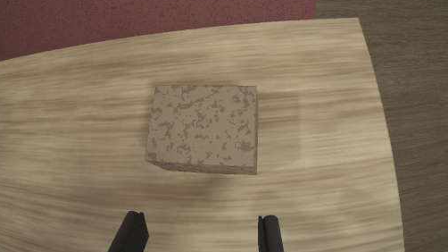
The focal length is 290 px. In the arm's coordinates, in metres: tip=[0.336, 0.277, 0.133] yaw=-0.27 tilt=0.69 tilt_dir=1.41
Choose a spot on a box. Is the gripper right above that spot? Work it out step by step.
Box: at (204, 130)
Going straight down, the gripper lands at: (223, 223)
Error right in the image: about -0.006 m
Error up in the image: about 0.065 m
Image right, in the arm's axes = (cos(yaw), sin(yaw)) = (cos(-0.27), sin(-0.27)) = (0.964, -0.267)
Image up, in the arm's axes = (-sin(yaw), cos(yaw)) = (0.267, 0.964)
Move = error right * image right + error up * image up = -0.006 * (0.964, -0.267) + 0.065 * (0.267, 0.964) = (0.012, 0.064) m
Target = tip + move = (0.336, 0.277) + (0.012, 0.064) = (0.348, 0.341) m
Length of the move = sqrt(0.012^2 + 0.064^2) = 0.065 m
Lined up (within 0.02 m)? 0.065 >= 0.02, so no
